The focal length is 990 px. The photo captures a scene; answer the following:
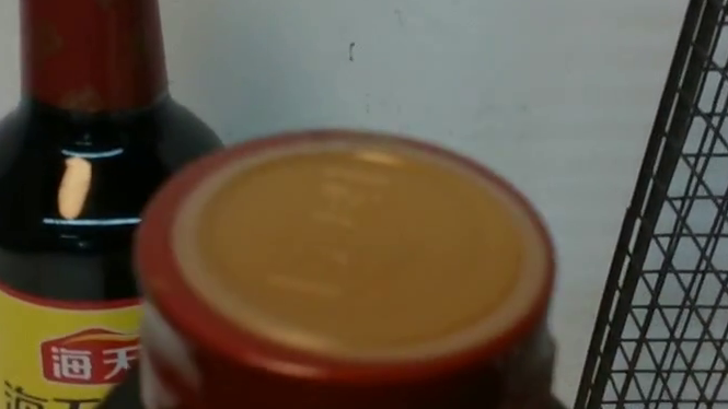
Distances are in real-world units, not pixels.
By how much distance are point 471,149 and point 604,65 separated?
4.9 centimetres

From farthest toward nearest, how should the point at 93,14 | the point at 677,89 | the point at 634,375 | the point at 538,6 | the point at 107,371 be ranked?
the point at 634,375 → the point at 538,6 → the point at 677,89 → the point at 107,371 → the point at 93,14

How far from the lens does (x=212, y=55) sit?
29.6 cm

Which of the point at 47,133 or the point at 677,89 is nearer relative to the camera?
the point at 47,133

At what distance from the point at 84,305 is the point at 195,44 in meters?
0.104

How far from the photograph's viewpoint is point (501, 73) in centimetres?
30.9

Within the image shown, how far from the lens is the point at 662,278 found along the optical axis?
33.0 cm

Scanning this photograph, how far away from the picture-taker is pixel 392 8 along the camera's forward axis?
0.960 feet

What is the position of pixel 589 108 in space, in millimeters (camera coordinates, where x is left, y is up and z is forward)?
(-72, 31, 319)

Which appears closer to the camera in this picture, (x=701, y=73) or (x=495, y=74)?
(x=701, y=73)

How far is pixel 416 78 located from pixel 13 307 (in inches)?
5.60

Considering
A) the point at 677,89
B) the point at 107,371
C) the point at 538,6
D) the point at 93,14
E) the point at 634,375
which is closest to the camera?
the point at 93,14

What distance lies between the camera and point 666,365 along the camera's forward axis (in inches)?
14.53

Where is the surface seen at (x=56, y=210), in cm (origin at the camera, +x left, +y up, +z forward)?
(6.6, -0.1, 21.0)

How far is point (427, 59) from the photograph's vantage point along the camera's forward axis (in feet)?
0.995

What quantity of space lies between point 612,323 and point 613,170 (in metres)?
0.050

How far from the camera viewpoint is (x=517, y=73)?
309mm

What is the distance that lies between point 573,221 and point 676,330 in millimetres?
59

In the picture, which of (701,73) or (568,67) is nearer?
(701,73)

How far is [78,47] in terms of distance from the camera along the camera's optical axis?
19.9cm

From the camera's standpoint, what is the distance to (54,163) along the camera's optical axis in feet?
0.689

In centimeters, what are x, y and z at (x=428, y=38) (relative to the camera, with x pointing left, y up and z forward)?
(-2.0, 5.0, 30.0)
